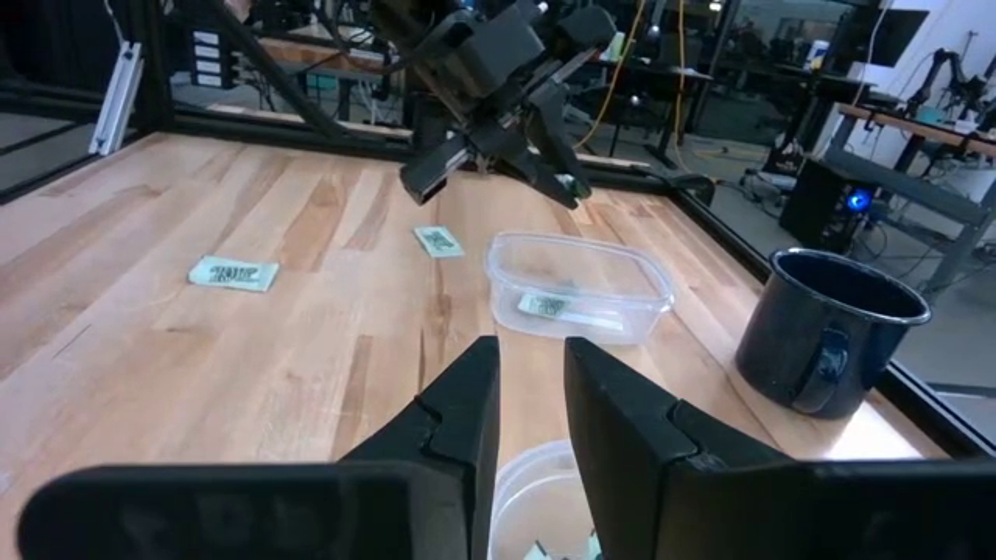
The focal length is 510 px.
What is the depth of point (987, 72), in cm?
316.3
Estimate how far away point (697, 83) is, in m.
4.084
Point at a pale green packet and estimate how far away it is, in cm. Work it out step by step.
Position in the image: (220, 273)
Opposite edges: (192, 269), (273, 278)
Apparent size = sqrt((273 - 192)^2 + (278 - 269)^2) = 81 px
True size: about 6.2 cm
Distance = focal length * true size / apparent size = 510 * 6.2 / 81 = 39.0 cm
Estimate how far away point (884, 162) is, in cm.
347.7
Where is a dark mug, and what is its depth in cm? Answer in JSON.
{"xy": [838, 311], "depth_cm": 31.5}
